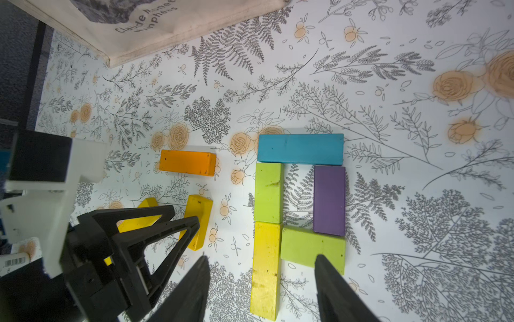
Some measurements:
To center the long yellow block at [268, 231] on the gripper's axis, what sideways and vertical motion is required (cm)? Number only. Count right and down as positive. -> 0.9, 6.0
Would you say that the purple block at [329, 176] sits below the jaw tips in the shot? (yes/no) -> no
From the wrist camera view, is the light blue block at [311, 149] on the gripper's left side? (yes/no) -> no
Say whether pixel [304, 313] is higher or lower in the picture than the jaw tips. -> lower
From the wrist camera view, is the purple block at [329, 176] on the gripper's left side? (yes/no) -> no
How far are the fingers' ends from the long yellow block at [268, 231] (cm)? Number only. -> 9.9
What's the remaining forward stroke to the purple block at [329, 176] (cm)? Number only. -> 8.9
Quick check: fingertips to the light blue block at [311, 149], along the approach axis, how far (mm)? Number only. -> 108
